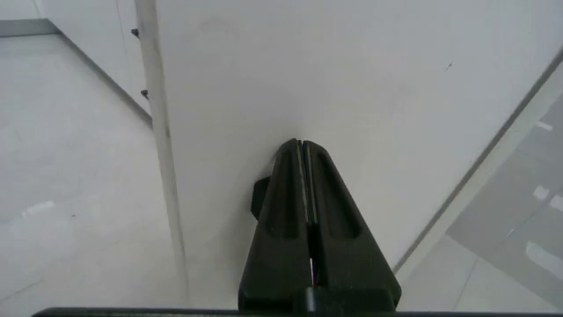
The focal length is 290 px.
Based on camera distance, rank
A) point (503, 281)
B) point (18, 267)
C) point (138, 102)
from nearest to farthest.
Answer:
point (18, 267)
point (503, 281)
point (138, 102)

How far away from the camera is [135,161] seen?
1.085 meters

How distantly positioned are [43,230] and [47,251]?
0.076 metres

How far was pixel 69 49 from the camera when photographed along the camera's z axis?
165.2cm

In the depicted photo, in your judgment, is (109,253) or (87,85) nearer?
(109,253)

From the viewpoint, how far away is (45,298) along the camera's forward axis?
0.664m

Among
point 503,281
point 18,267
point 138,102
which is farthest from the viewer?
point 138,102

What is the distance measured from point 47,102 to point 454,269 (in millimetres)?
1758

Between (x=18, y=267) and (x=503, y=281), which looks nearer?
(x=18, y=267)

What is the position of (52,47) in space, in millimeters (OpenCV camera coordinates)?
(-1312, -634, 1620)

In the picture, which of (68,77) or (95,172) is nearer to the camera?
(95,172)

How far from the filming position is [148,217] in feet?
2.978

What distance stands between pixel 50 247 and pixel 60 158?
0.388 meters

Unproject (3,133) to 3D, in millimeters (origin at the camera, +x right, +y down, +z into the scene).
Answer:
(-1031, -90, 1051)

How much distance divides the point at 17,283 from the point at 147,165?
50.1 cm

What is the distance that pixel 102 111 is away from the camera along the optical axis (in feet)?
4.228

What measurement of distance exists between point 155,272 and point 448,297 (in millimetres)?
869

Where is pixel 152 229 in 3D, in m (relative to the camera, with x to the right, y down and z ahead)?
(-0.396, 0.222, 0.877)

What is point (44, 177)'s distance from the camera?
93.3 centimetres

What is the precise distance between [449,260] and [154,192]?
104.5 centimetres

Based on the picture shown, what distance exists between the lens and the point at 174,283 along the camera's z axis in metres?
0.754

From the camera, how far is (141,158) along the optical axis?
3.635 ft

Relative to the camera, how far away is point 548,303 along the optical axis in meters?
0.867
